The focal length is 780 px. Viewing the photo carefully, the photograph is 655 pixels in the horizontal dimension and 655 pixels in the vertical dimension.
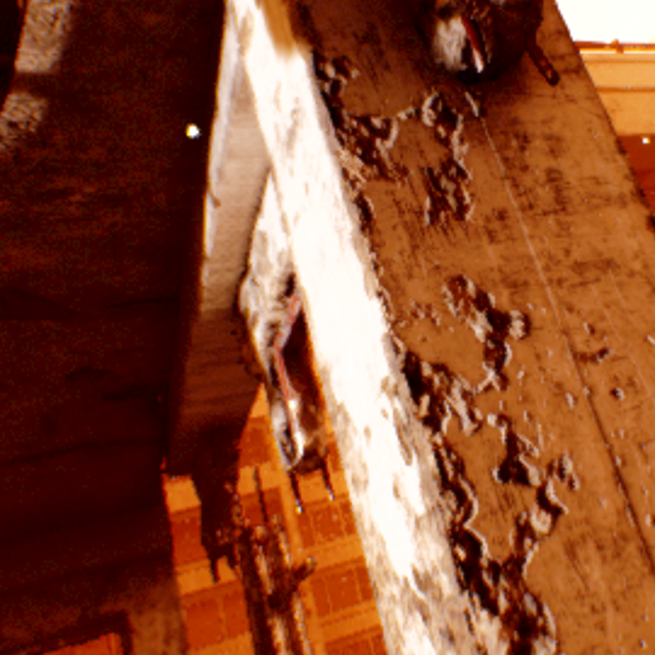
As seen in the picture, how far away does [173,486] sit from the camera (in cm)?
3252

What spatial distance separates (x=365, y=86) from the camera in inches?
53.3

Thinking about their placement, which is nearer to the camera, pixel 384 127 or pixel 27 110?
pixel 384 127

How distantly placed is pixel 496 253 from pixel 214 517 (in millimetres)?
4832

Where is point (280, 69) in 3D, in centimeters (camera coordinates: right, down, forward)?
(-8, -51, 152)

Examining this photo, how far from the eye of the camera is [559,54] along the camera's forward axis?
4.93ft

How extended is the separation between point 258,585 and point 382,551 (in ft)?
10.1

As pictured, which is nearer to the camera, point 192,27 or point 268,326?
point 192,27

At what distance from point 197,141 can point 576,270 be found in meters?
1.99

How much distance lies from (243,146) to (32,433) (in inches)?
121

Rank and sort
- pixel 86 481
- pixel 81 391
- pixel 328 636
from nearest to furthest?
pixel 81 391
pixel 86 481
pixel 328 636

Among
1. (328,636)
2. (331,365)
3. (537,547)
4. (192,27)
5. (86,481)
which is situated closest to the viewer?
(537,547)

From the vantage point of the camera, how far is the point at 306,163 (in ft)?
4.71

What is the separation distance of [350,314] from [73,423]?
4139 millimetres

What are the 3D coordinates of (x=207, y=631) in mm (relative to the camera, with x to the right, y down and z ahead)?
(-5762, 15829, 44565)

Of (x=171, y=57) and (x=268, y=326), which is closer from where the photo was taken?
(x=171, y=57)

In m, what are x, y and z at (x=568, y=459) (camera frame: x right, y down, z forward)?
(0.36, 0.20, 1.13)

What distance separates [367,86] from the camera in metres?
1.35

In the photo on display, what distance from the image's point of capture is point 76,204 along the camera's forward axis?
3.22 metres

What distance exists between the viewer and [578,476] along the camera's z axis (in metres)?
1.12

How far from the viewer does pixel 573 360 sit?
3.95 feet

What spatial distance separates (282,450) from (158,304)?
136 centimetres

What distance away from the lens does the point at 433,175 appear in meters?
1.30
